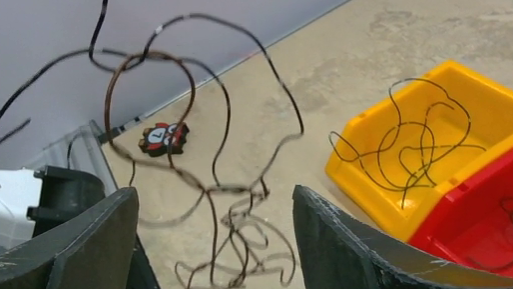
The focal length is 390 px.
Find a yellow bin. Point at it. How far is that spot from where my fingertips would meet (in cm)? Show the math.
Where the fingertips would meet: pixel (212, 195), depth ≈ 14.9 cm
Yellow bin: pixel (404, 177), depth ≈ 43.7 cm
Forward = object depth − fingertip depth = 43.7 − 14.9 = 28.8 cm
Right of the fingertips ≈ 21.2 cm
Down from the fingertips ≈ 1.5 cm
Straight-line distance = √(forward² + right² + down²) = √(28.8² + 21.2² + 1.5²) = 35.8 cm
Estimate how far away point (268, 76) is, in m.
0.63
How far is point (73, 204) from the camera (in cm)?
37.2
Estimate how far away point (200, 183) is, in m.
0.53
